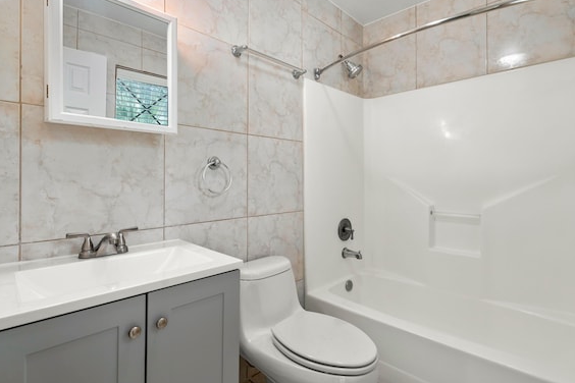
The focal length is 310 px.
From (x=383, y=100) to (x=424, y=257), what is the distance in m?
1.24

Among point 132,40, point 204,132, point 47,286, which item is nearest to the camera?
point 47,286

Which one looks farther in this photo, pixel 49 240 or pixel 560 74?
pixel 560 74

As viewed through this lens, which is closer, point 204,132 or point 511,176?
point 204,132

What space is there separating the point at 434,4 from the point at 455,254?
1775 mm

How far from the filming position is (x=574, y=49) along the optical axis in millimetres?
1620

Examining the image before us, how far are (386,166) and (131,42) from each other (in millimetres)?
1849

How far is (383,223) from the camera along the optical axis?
7.83ft

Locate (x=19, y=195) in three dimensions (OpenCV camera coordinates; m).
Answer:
(-0.89, 0.01, 1.06)

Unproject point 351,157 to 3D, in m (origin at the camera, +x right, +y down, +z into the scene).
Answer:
(0.50, -0.27, 2.35)

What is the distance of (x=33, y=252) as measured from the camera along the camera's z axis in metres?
1.09

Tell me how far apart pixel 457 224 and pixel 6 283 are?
2.25 metres

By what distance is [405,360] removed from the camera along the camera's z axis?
157 cm

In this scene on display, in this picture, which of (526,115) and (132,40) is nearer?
(132,40)

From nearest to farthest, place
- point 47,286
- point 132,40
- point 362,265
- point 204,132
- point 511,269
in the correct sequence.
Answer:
point 47,286 < point 132,40 < point 204,132 < point 511,269 < point 362,265

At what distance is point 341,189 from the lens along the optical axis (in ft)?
7.40

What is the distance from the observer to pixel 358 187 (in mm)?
2429

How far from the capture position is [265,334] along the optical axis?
4.92 ft

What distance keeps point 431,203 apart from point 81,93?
2.09 metres

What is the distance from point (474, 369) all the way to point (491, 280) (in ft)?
2.45

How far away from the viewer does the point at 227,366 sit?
3.56 feet

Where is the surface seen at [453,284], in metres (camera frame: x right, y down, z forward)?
(1.12, 0.63, 2.03)

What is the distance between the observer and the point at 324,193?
212cm
